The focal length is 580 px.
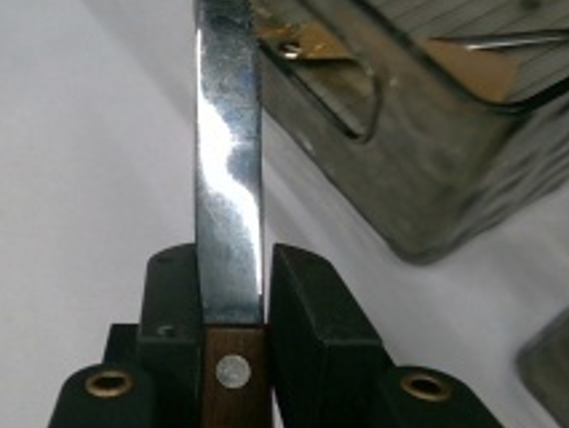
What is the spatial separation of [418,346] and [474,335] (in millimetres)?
18

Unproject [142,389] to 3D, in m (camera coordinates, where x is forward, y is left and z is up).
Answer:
(0.066, 0.017, -0.021)

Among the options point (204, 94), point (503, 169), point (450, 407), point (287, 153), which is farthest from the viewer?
point (287, 153)

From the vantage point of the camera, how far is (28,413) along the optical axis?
0.17 m

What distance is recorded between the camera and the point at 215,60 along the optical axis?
119mm

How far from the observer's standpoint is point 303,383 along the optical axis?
3.07 inches

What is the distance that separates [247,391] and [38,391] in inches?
4.76

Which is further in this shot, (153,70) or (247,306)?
(153,70)

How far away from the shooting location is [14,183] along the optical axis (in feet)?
0.71

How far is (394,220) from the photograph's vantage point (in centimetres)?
20.0

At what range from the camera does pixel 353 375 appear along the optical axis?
0.242ft

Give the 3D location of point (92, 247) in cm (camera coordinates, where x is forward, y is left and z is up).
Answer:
(20.3, 7.0, -1.2)

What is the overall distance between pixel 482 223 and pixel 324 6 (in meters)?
0.09

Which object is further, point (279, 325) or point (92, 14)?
point (92, 14)

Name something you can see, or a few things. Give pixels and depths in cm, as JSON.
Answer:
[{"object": "knife", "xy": [228, 196], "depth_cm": 9.9}]

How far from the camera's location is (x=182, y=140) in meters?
0.23

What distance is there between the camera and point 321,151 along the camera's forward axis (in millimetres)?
217

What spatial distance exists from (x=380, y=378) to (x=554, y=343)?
11.4 centimetres
